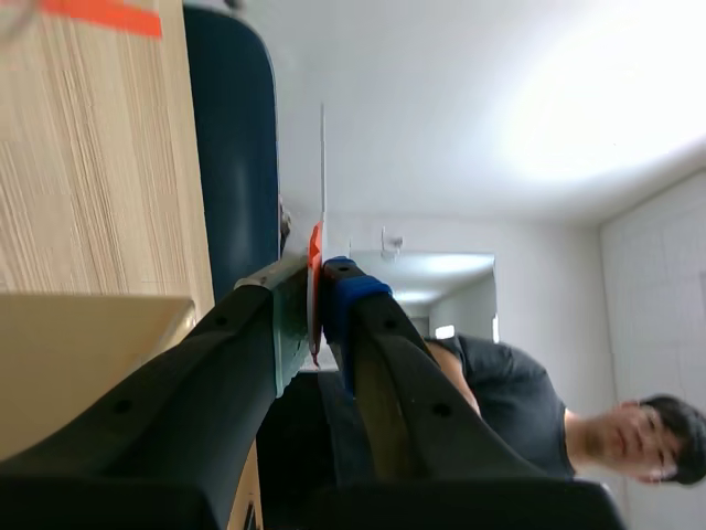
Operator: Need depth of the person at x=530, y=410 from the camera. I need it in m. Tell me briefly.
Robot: Roughly 1.05 m.
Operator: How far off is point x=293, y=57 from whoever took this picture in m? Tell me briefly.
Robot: Roughly 1.38 m from the viewpoint.
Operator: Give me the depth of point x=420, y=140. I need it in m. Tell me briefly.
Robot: Close to 1.89 m.
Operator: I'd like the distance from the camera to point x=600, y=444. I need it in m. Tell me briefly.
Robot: Somewhere near 1.02 m.
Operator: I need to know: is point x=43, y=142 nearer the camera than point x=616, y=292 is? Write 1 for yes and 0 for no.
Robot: 1
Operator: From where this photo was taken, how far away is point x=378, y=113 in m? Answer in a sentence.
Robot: The camera is 1.69 m from point x=378, y=113.
